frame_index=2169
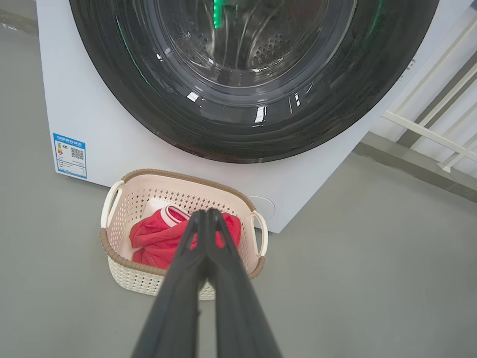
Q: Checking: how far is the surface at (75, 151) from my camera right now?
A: 18 in.
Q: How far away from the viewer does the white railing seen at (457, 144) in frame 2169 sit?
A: 57 in.
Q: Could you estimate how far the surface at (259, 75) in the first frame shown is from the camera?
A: 15 in.
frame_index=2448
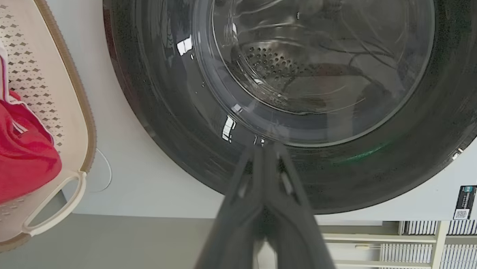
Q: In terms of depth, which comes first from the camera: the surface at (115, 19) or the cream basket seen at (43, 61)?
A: The surface at (115, 19).
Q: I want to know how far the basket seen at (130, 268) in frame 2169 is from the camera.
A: 13 in.
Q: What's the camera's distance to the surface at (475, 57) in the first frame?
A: 46 in.
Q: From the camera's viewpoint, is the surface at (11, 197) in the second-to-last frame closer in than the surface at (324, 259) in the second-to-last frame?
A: Yes.
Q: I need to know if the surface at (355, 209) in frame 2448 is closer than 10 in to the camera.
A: No.
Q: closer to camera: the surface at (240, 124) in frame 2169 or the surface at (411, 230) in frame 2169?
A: The surface at (240, 124) in frame 2169.
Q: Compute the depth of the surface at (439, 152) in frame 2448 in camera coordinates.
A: 15 in.
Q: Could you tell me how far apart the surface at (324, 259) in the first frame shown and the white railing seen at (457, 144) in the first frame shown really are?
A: 53 in.
